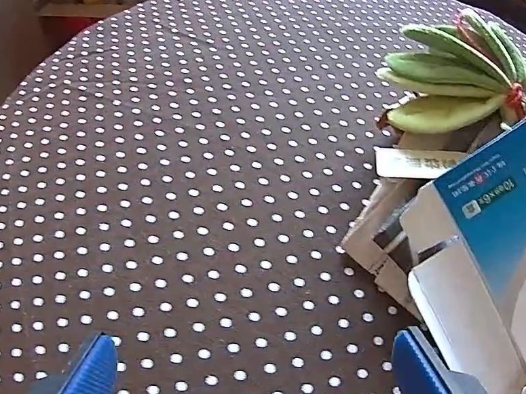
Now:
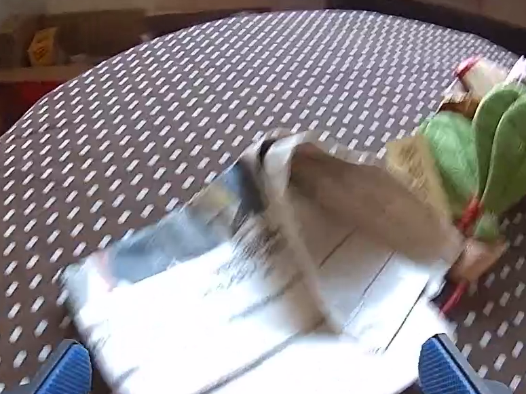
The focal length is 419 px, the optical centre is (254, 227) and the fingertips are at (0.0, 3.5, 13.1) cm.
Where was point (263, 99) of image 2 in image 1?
[295, 56]
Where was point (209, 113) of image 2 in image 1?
[239, 65]
